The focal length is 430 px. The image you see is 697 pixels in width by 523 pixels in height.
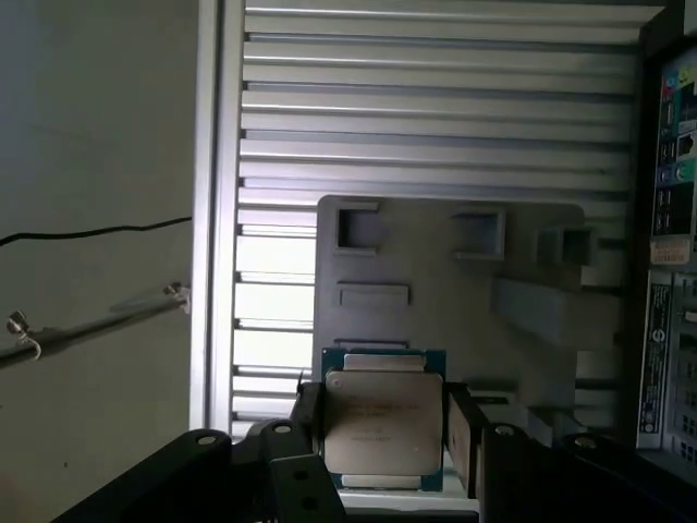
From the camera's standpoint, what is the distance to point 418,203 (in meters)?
0.349

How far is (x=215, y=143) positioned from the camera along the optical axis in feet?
1.179

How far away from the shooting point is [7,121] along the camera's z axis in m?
1.198

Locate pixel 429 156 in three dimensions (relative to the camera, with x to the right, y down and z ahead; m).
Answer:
(0.066, -0.091, 0.355)

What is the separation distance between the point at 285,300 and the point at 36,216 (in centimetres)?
119.6

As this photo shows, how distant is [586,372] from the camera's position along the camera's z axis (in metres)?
0.359

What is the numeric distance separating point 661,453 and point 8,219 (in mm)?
1521

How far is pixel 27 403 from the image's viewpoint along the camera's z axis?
1236mm

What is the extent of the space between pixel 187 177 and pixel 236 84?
0.915 m

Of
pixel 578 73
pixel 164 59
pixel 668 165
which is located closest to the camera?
pixel 668 165

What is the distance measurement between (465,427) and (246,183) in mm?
286

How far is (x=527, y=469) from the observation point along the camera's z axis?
102 mm

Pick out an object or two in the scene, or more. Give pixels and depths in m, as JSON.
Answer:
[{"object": "cpu", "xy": [382, 404], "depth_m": 0.155}]

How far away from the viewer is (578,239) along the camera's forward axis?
0.322 m

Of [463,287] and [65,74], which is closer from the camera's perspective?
[463,287]

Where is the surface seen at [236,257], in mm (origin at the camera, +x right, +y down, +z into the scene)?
(-95, -8, 361)

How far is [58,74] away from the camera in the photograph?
3.906 feet

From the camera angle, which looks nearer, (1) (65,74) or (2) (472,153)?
(2) (472,153)
